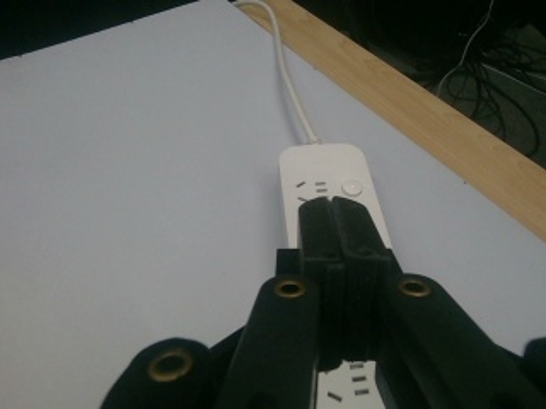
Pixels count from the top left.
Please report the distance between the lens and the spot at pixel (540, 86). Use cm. 154.5 cm
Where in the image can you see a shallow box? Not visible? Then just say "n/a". n/a
